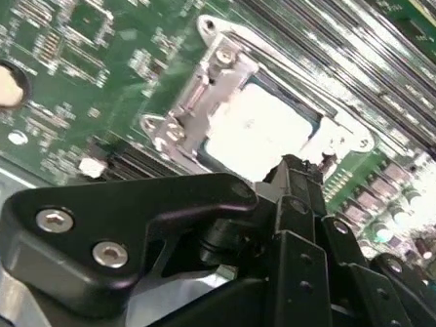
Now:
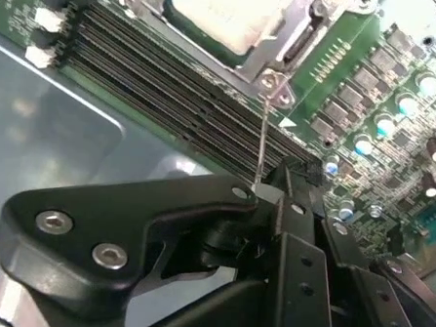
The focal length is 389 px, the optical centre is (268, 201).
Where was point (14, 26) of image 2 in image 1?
[46, 167]
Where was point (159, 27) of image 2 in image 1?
[189, 166]
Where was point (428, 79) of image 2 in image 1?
[415, 196]
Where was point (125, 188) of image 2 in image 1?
on the gripper
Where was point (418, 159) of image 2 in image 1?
[409, 255]
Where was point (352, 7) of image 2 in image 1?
[354, 147]
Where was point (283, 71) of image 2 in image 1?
hidden
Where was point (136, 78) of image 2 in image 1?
hidden
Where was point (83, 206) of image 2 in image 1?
on the gripper
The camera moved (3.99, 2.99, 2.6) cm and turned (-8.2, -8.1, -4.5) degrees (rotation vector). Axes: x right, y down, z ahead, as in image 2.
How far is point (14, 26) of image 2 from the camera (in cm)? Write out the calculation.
Match in image 1: (46, 167)
Lens distortion: too large to triangulate
Depth ≈ 19.0 cm
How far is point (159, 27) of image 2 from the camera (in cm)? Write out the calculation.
Match in image 1: (189, 166)
Lens distortion: small
With the camera's turn undone = (189, 166) rotated by (8.2, 8.1, 4.5) degrees = (249, 106)
Shift in x = 249 - 159 = 90 px
Pixels from centre = 249 - 268 = -19 px
Depth = (focal length · move right - pixels from centre · move ahead) / shift = (389 · 3.99 - (-19) · 2.6) / 90 = (1552.11 - (-49.4)) / 90 = 1601.51 / 90 = 17.8 cm
